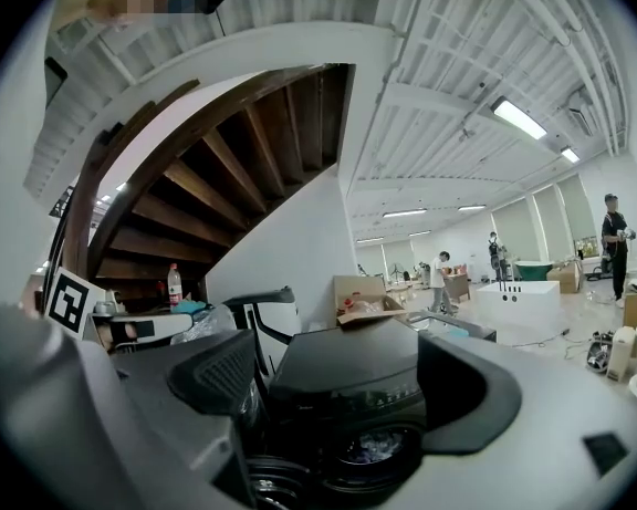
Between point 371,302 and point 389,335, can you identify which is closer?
point 389,335

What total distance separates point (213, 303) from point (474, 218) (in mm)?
6834

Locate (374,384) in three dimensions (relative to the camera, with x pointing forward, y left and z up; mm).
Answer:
(380, -149, -360)

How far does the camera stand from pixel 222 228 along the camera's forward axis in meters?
1.620

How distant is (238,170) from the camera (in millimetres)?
1101

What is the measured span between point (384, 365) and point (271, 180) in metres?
1.591

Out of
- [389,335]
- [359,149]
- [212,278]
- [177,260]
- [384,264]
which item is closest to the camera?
[389,335]

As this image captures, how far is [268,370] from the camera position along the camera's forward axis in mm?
1155

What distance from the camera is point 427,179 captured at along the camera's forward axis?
266.6cm

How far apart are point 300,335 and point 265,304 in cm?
49.7

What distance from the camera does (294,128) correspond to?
3.564 ft

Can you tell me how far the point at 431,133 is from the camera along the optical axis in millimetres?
1505

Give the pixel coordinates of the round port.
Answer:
[409,474]

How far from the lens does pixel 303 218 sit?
189.8 cm

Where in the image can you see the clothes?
[372, 445]

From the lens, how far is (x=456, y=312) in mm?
3157

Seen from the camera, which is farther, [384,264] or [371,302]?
[384,264]

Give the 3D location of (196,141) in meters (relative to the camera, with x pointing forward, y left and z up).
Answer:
(0.637, 0.616, 0.558)

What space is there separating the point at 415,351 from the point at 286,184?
1.914 meters
